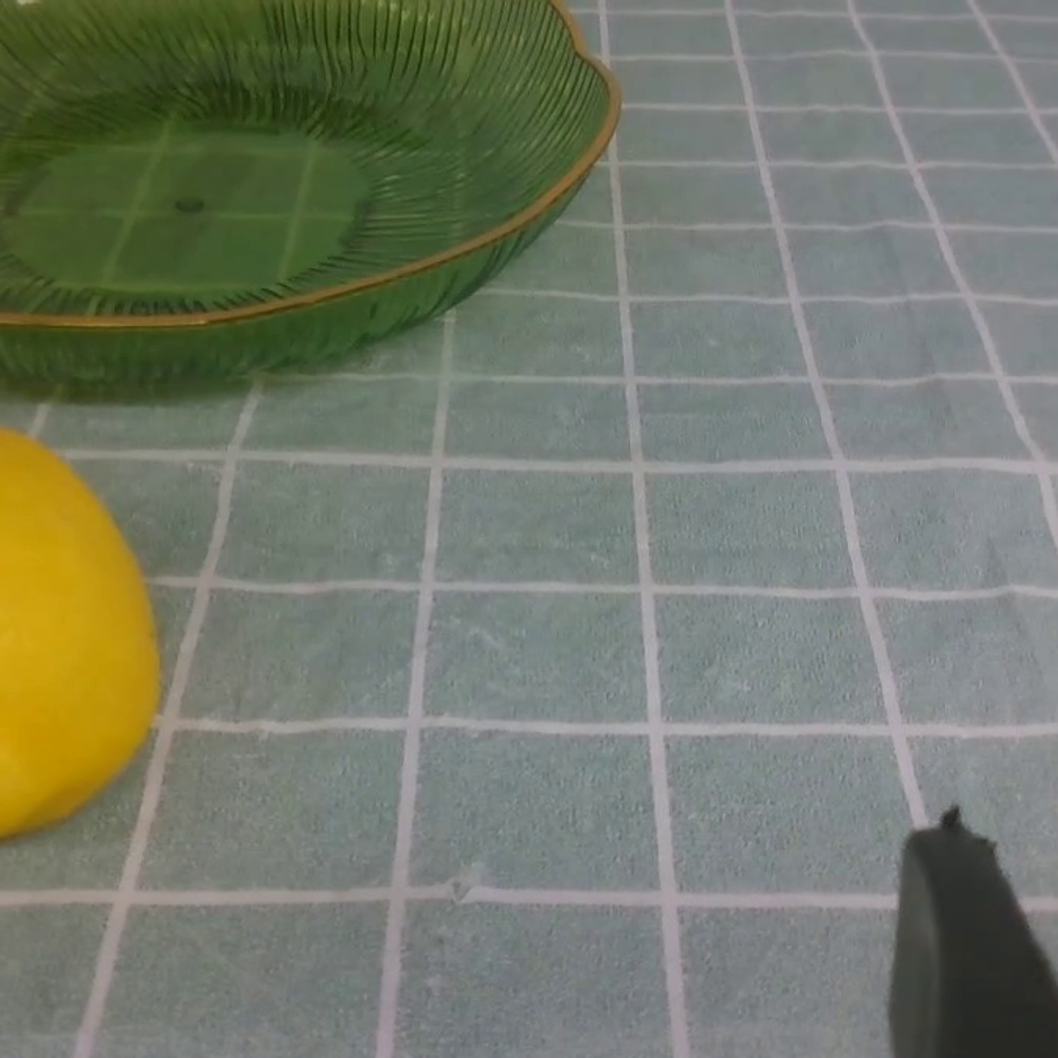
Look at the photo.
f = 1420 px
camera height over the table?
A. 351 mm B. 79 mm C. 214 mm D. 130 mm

C

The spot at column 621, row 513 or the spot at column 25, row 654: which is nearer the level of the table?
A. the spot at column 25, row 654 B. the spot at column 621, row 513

B

